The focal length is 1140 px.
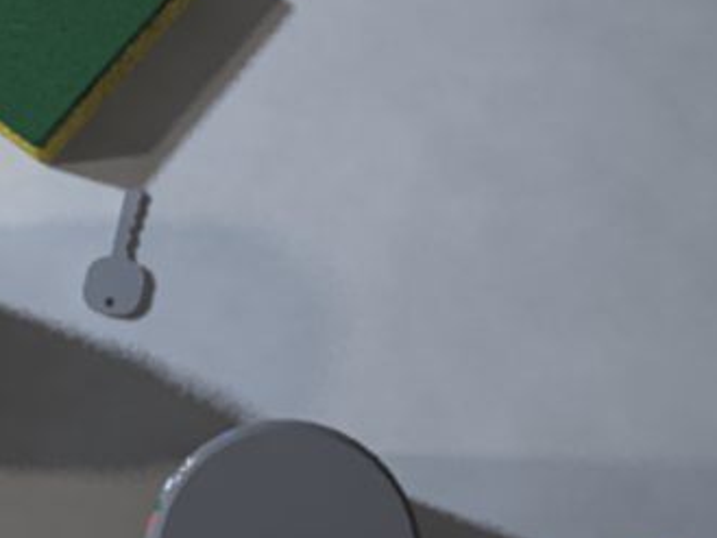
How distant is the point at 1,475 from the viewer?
44.5 centimetres

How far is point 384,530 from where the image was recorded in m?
0.330

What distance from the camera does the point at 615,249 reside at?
498 mm

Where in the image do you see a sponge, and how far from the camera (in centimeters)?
(57,14), 46.6 centimeters

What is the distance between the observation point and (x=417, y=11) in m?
0.515

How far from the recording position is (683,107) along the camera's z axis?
51.8 cm
